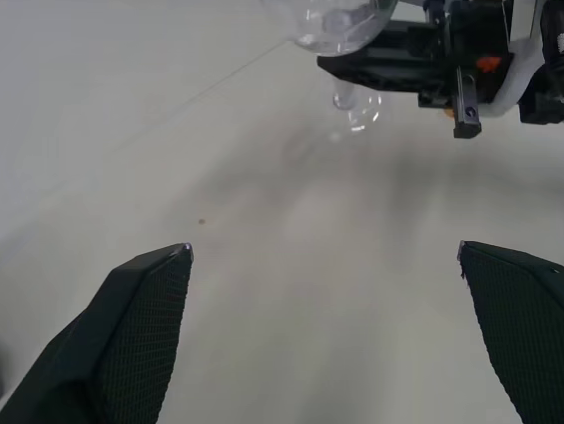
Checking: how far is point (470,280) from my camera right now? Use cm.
9.7 cm

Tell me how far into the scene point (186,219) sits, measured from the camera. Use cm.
27.7 cm

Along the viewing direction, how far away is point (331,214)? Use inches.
11.5 in

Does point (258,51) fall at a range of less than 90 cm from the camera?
Yes

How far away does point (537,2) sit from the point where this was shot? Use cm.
17.4 cm

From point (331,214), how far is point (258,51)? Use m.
0.281 m

